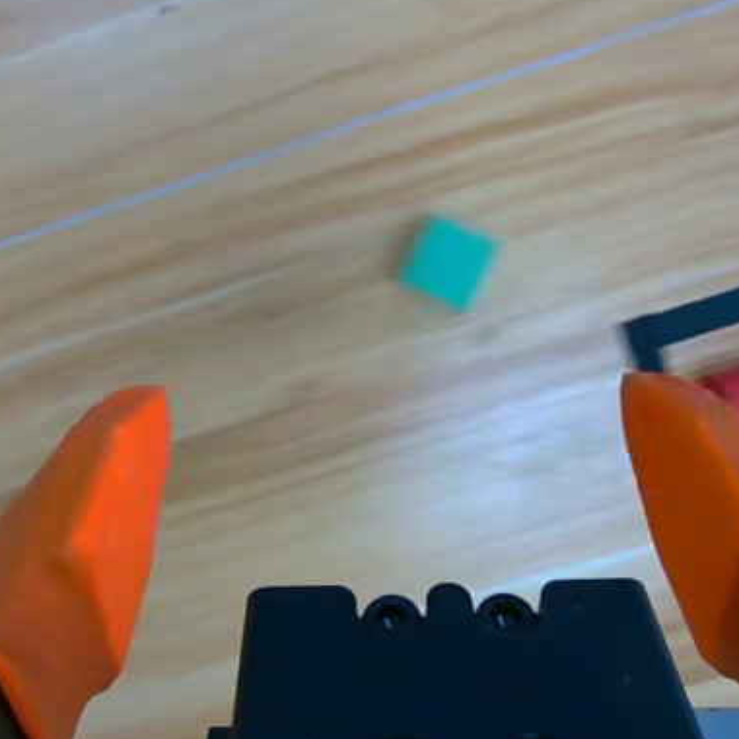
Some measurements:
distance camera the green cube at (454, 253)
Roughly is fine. roughly 16 in
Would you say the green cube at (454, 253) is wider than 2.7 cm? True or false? true
